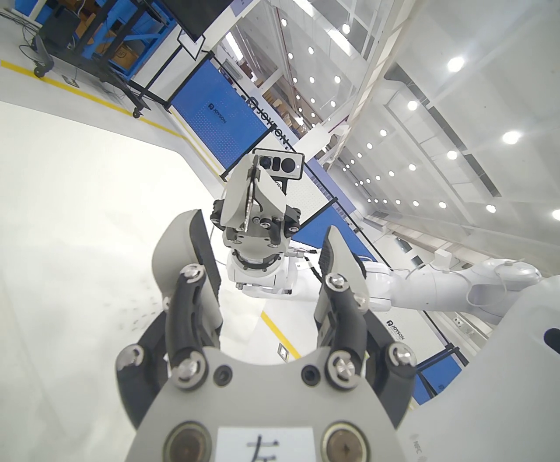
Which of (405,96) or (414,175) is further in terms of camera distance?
(414,175)

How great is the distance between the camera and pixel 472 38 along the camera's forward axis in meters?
2.358

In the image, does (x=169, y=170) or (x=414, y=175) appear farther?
(x=414, y=175)

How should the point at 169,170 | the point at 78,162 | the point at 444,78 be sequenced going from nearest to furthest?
1. the point at 78,162
2. the point at 169,170
3. the point at 444,78

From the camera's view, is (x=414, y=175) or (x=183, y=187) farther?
(x=414, y=175)

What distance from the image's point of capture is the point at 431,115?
405.8cm

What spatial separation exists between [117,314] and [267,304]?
75.78 inches

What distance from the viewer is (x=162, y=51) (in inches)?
100.28

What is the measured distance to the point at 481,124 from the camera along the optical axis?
319.5cm

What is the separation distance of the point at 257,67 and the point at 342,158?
12.467 feet

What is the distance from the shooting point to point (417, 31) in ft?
9.572

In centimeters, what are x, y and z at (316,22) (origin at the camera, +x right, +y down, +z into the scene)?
(92.5, -443.3, 415.0)

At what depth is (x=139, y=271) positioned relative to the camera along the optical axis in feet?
1.091

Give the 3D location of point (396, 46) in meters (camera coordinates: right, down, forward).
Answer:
(2.160, -3.226, 3.390)

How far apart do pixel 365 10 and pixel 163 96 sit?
12.155 ft

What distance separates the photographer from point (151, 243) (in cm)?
38.9

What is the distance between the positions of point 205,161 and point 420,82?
4.080 metres

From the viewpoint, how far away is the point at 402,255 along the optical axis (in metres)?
6.194

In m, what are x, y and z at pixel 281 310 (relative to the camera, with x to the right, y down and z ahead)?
(0.105, 0.850, 2.238)

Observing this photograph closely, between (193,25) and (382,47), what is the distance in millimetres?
3079

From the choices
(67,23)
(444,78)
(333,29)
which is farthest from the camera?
(333,29)

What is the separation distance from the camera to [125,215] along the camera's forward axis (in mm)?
378

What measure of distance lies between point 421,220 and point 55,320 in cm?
802.0
